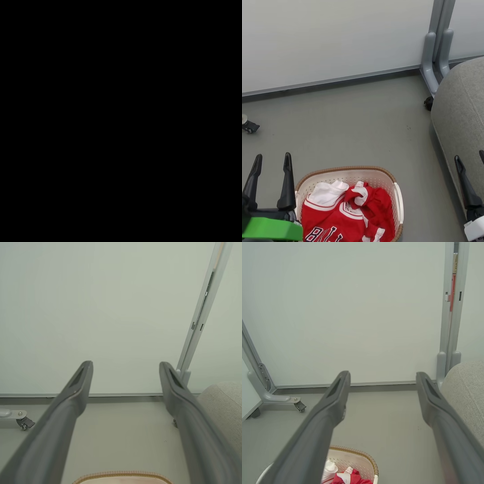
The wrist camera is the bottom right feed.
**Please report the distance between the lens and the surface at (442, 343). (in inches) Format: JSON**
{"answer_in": 28.4}

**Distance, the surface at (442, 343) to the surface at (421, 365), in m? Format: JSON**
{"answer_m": 0.141}

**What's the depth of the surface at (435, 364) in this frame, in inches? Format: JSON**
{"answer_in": 30.4}

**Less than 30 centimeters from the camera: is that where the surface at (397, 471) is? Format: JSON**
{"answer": false}

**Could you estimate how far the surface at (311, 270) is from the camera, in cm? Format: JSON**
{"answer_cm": 67.9}

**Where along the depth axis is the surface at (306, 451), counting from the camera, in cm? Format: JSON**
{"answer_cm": 6.2}

